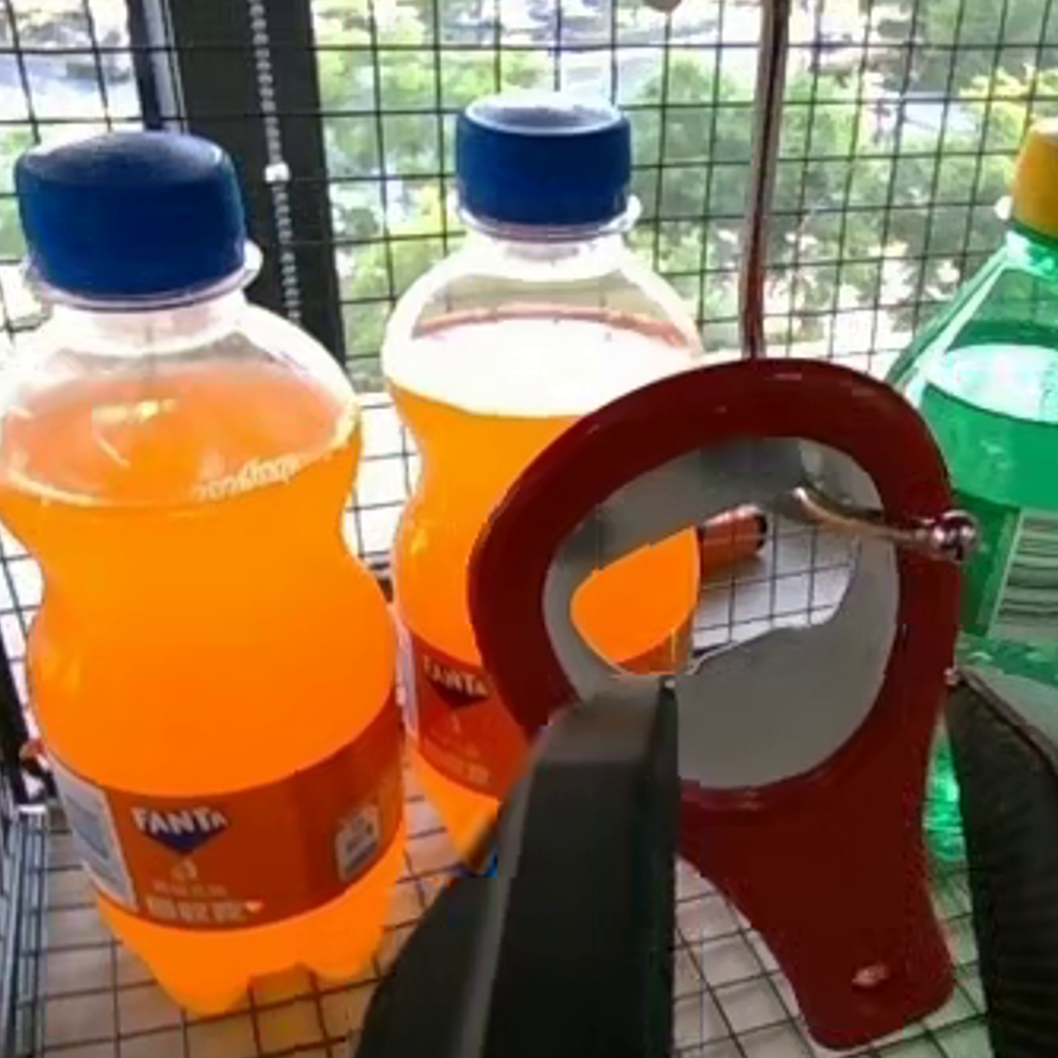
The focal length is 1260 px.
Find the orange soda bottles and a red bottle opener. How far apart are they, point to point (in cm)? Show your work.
Orange soda bottles: at (191, 628), depth ≈ 19.7 cm
Red bottle opener: at (749, 673), depth ≈ 12.1 cm
Gap in the image plane ≈ 8.5 cm
Depth gap = 19.7 - 12.1 = 7.6 cm
Straight-line distance = sqrt(gap in the image plane^2 + depth gap^2) = sqrt(8.5^2 + 7.6^2) = 11.4 cm
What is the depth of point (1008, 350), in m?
0.241
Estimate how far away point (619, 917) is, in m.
0.065
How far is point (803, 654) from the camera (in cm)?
11.9
